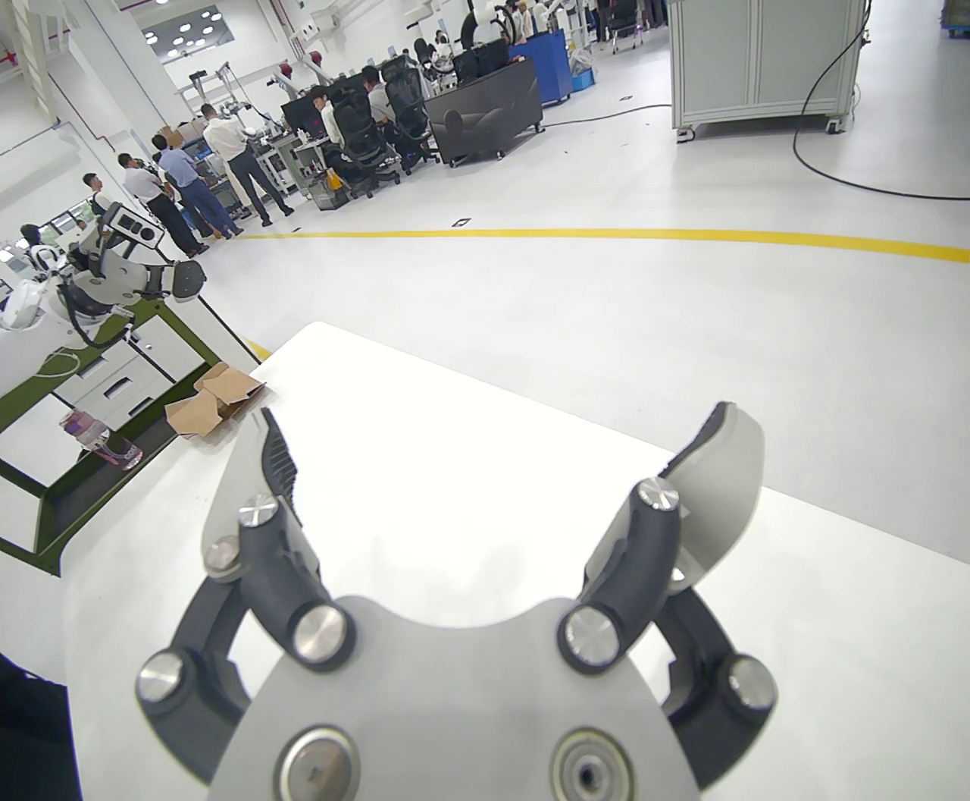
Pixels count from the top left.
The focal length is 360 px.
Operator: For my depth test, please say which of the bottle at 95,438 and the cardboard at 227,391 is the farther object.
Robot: the bottle
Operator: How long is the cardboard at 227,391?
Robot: 0.140 m
